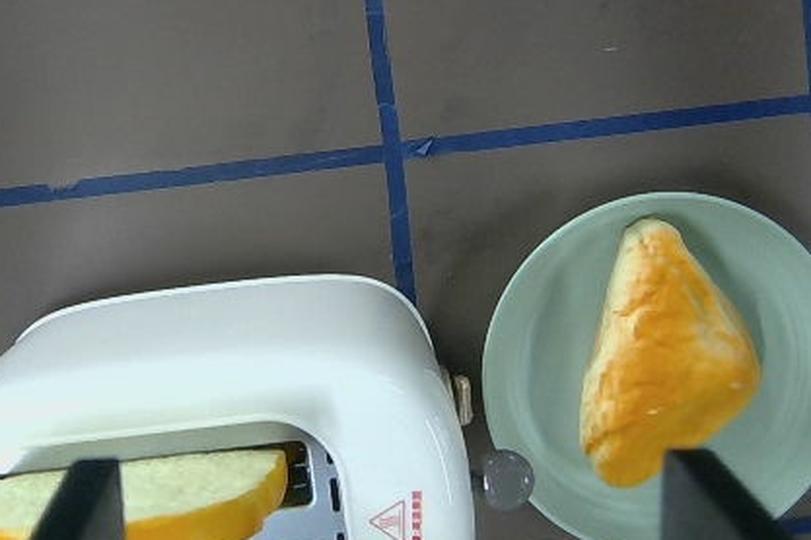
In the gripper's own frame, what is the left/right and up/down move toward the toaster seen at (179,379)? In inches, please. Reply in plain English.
The sideways and vertical offset from the gripper's axis to the toaster seen at (179,379) is 2.6 inches left and 1.9 inches down.
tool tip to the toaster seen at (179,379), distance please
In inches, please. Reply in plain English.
The distance separating the toaster seen at (179,379) from the fingertips is 8.0 inches.
